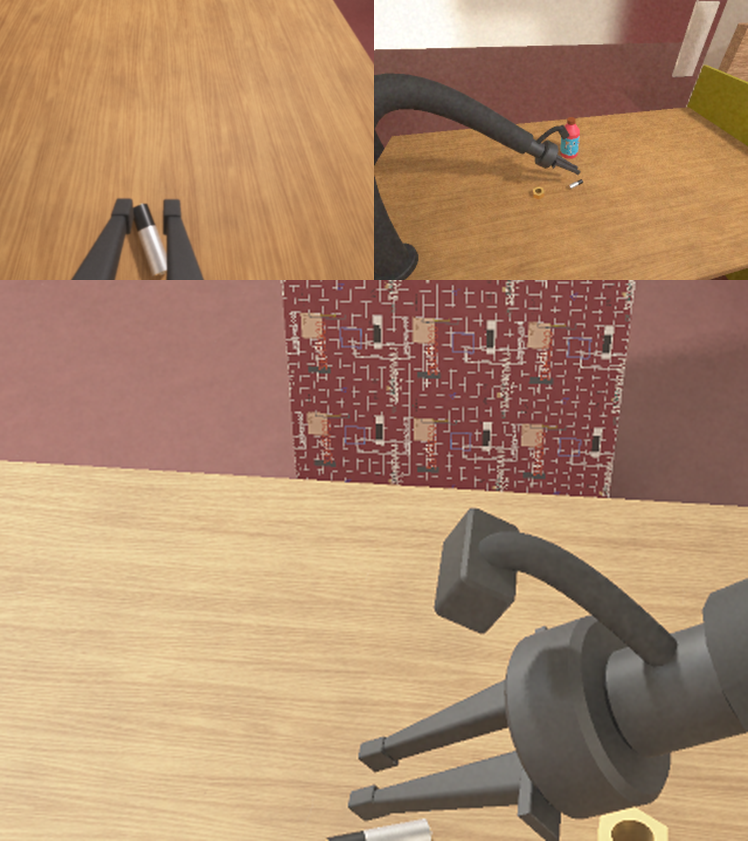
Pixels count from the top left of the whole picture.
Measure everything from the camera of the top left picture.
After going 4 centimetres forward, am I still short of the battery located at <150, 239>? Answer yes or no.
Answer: no
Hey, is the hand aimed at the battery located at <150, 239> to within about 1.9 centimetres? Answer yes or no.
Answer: no
